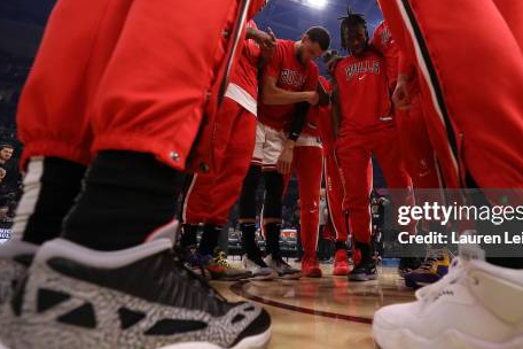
**Question:** Estimate the camera's range to the black sock seen at <123, 201>. (in m) Digits only.
**Answer:** 0.597

